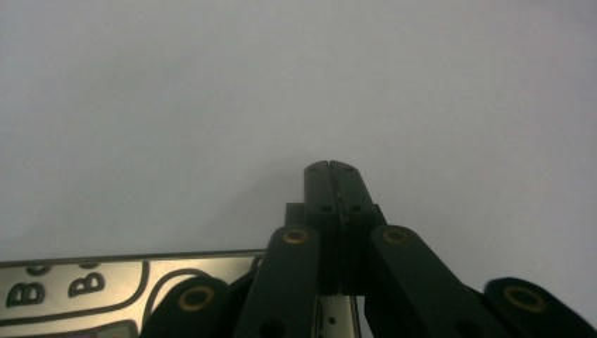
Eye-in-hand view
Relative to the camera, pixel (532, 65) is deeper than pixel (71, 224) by 5.9 cm.
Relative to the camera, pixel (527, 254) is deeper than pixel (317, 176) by 2.9 cm.
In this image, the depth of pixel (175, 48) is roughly 13.0 cm.
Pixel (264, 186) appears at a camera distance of 11.3 cm.
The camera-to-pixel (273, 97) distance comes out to 12.8 cm.
